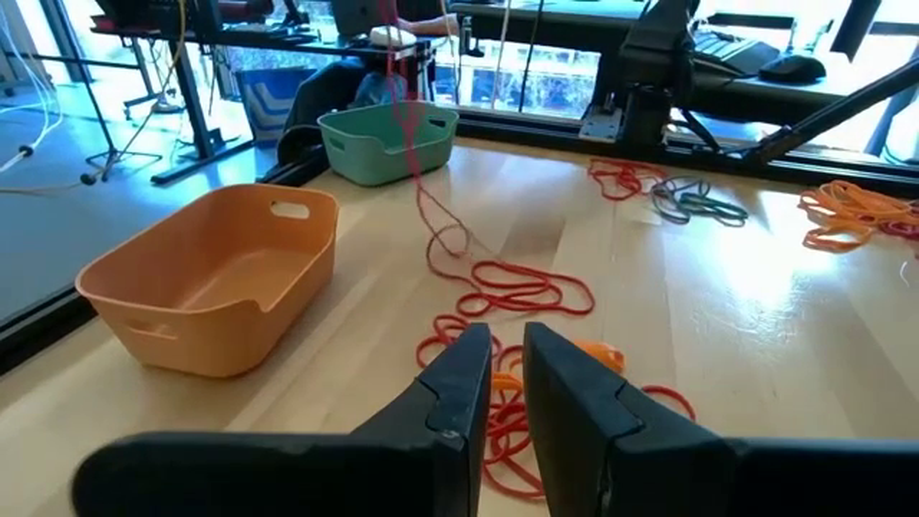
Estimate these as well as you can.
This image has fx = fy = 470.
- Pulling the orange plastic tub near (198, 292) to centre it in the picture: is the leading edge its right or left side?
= right
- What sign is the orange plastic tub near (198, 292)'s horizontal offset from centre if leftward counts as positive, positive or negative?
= positive
